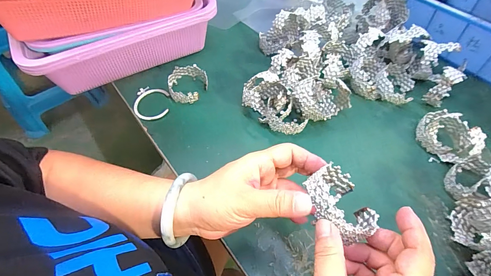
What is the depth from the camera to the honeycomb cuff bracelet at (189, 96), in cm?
44.2
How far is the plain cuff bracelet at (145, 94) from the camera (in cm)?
43.6
